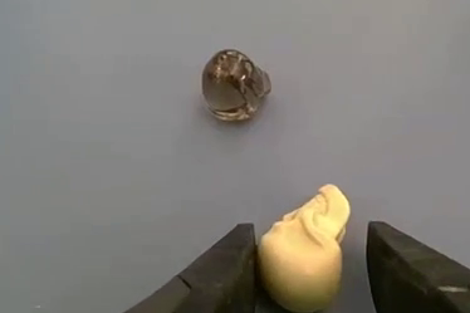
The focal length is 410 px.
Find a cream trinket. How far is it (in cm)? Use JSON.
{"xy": [302, 255], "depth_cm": 9.5}
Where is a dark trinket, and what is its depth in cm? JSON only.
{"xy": [234, 86], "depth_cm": 12.1}
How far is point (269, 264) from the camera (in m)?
0.096
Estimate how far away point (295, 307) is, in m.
0.099
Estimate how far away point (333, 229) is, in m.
0.101
